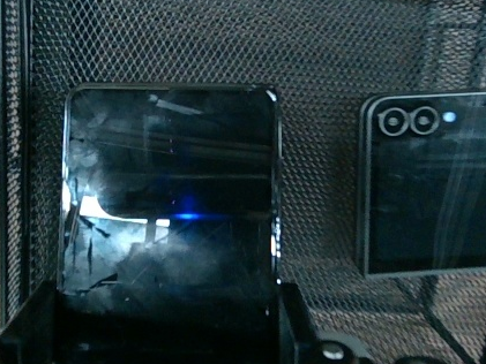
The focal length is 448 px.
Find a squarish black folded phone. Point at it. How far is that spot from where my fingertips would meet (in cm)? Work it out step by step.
Where the fingertips would meet: pixel (171, 301), depth ≈ 16.4 cm
Squarish black folded phone: pixel (445, 183), depth ≈ 19.3 cm
Forward = object depth - fingertip depth = 19.3 - 16.4 = 2.9 cm
Right of the fingertips ≈ 11.7 cm
Down from the fingertips ≈ -4.0 cm
Total distance = √(forward² + right² + down²) = √(2.9² + 11.7² + (-4.0)²) = 12.7 cm
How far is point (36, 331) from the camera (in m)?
0.12
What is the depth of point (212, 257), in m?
0.15
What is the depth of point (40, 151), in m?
0.20
